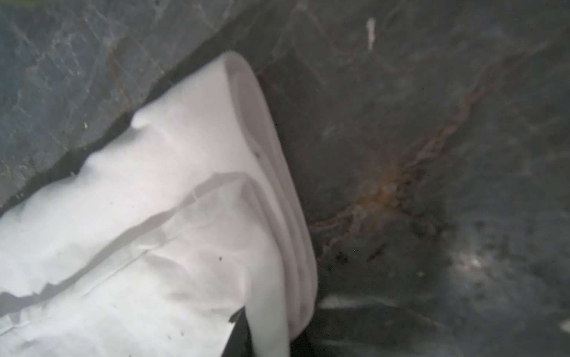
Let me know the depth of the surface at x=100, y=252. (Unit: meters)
0.102 meters
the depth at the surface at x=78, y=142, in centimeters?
10.4 centimeters
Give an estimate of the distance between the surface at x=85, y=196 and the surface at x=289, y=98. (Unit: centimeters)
9.0 centimeters
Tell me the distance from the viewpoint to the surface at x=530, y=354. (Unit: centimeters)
6.9 centimeters
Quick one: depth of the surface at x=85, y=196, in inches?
3.8 inches
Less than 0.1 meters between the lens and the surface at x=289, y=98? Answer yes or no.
Yes
